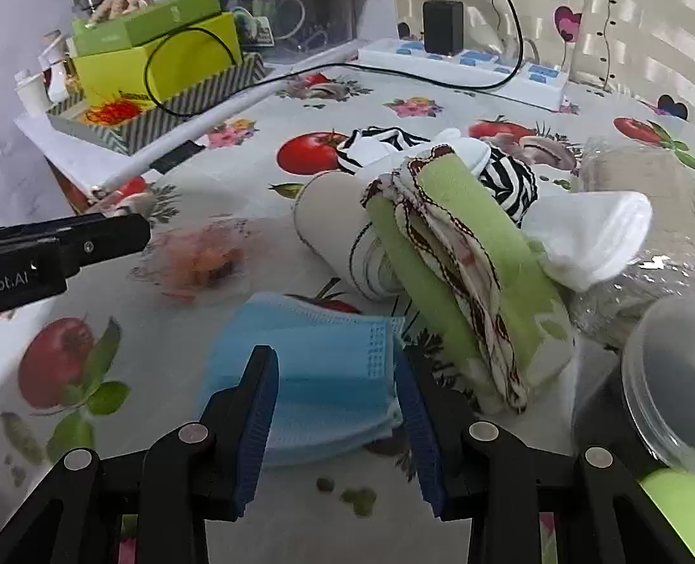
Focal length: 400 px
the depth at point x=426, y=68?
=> 402mm
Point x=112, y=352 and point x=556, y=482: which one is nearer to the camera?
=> point x=556, y=482
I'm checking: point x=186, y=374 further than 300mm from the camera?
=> nope
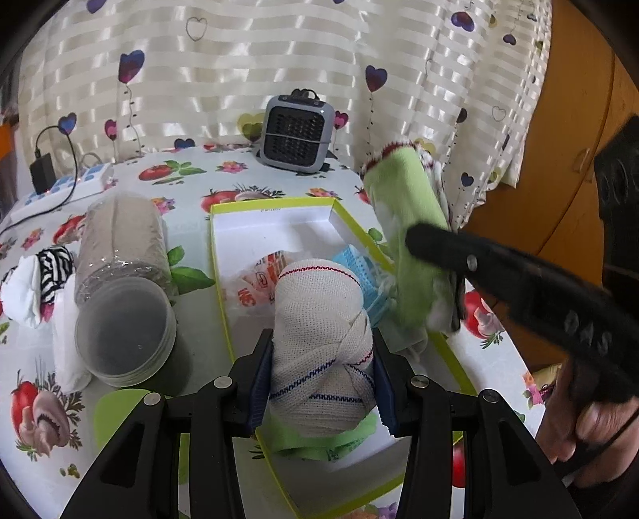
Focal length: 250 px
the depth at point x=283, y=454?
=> 125mm
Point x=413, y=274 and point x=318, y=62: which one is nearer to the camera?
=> point x=413, y=274
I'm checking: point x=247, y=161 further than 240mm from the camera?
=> yep
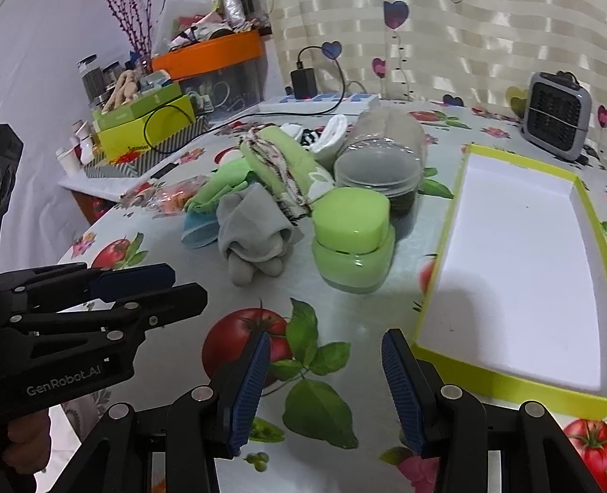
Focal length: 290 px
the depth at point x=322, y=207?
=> 191mm
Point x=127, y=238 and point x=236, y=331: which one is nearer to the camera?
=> point x=236, y=331
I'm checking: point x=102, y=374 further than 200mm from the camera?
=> nope
